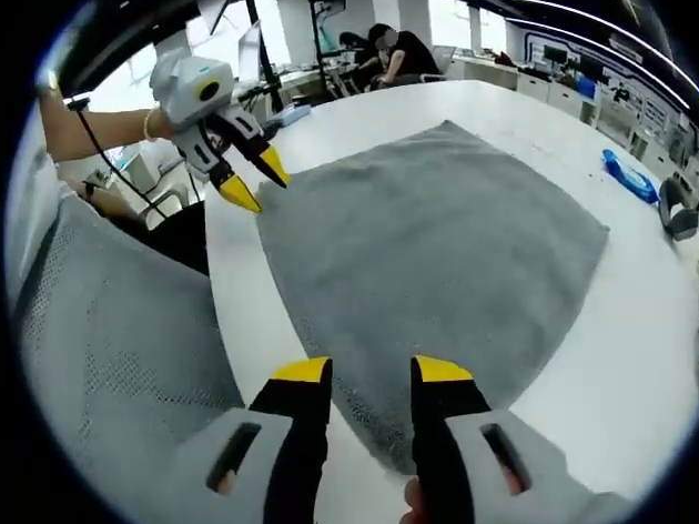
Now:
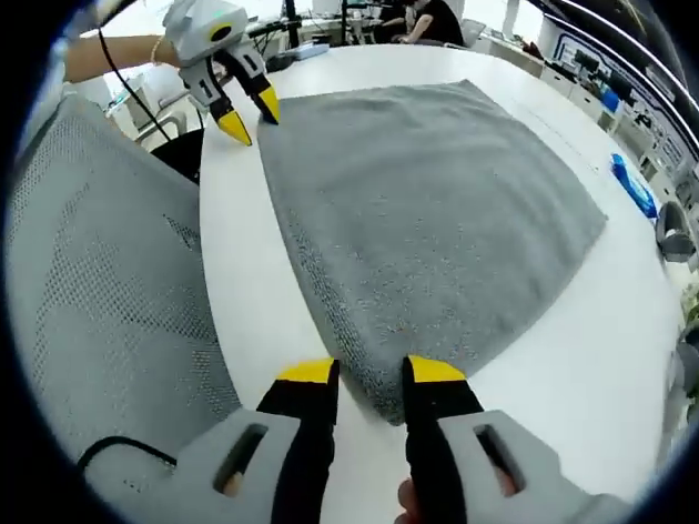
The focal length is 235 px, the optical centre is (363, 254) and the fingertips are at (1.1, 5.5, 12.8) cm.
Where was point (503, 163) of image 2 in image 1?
[494, 209]
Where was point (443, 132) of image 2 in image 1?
[430, 188]
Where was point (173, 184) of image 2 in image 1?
[185, 279]
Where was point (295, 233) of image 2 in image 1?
[303, 318]
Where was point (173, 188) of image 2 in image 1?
[186, 282]
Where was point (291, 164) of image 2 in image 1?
[290, 252]
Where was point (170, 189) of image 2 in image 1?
[183, 284]
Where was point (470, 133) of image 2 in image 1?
[458, 181]
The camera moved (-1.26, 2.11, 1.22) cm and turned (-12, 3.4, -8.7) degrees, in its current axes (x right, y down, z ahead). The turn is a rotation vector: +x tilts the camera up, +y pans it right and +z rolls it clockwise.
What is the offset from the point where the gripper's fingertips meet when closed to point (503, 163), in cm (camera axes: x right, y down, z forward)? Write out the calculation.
In image 1: (494, 209)
Lens distortion: too large to triangulate
Estimated depth ~ 21.4 cm
Right of the camera ~ 15.5 cm
Down from the camera ~ -10.1 cm
From the fingertips = (right, down, depth) - fingertips = (15.5, -10.1, 21.4) - (1.1, 5.5, 12.8) = (14.4, -15.6, 8.6) cm
Between the fingers? no
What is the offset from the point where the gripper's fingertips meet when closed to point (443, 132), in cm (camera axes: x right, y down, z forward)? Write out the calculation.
In image 1: (430, 188)
Lens distortion: too large to triangulate
Estimated depth ~ 23.4 cm
Right of the camera ~ 9.2 cm
Down from the camera ~ -14.1 cm
From the fingertips = (right, down, depth) - fingertips = (9.2, -14.1, 23.4) - (1.1, 5.5, 12.8) = (8.1, -19.6, 10.6) cm
Between the fingers? no
